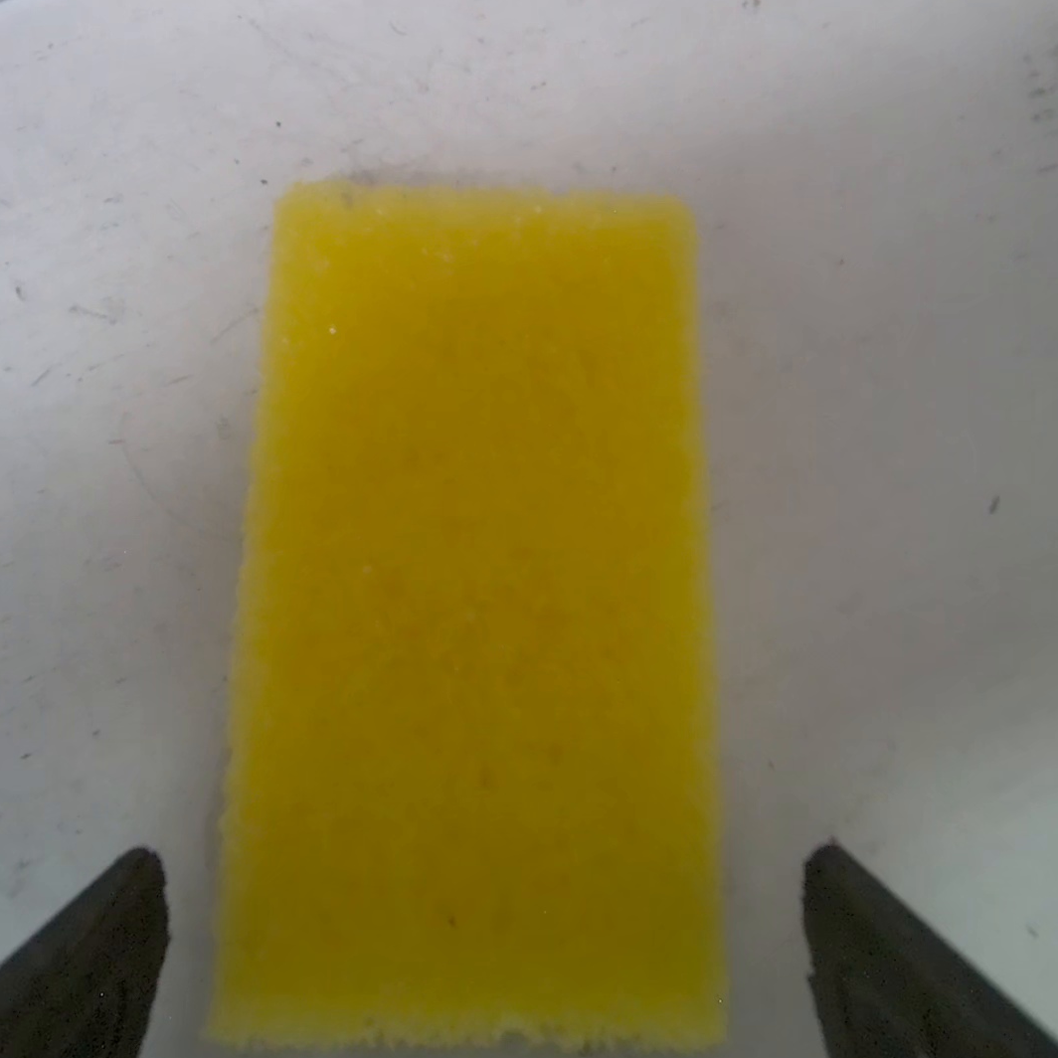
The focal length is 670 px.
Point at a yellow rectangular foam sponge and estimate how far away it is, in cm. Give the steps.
Position in the image: (473, 866)
Opposite edges: (238, 613), (708, 617)
Size in pixels = sqrt((708 - 238)^2 + (617 - 613)^2) = 470 px
True size: about 8.1 cm
Distance = focal length * true size / size in pixels = 670 * 8.1 / 470 = 11.5 cm
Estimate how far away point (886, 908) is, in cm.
8.0
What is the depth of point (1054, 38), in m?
0.14
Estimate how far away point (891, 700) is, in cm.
11.4
